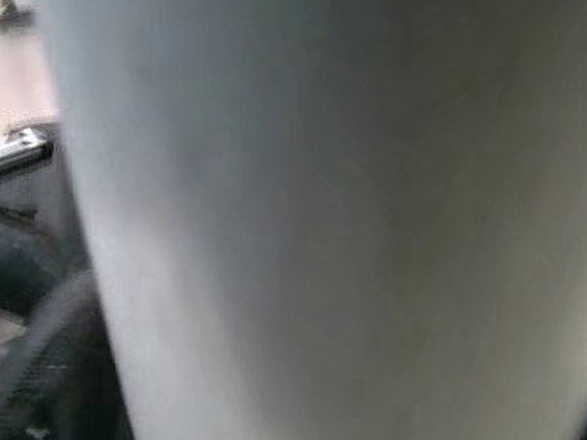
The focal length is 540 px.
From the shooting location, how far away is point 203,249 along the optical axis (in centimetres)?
5.2

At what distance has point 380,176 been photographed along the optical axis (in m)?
0.044

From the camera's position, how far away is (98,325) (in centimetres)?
6.6

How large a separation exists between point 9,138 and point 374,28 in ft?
0.565

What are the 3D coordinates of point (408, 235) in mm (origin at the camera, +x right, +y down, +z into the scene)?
(10, 1, 47)

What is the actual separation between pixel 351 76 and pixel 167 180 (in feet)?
0.064

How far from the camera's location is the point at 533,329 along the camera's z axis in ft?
0.177

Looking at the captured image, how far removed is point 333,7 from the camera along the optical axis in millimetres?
40

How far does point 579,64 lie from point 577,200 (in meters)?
0.012

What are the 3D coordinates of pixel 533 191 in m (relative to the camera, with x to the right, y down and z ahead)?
(0.020, -0.002, 0.047)

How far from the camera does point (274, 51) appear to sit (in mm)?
41

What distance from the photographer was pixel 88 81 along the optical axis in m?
0.048

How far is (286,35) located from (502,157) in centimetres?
2.0

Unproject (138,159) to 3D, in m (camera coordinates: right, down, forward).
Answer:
(-0.015, -0.006, 0.050)

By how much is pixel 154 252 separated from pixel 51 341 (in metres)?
0.021

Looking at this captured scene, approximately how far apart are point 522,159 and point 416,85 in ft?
0.037

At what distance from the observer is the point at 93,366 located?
0.065m

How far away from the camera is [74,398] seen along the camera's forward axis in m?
0.062
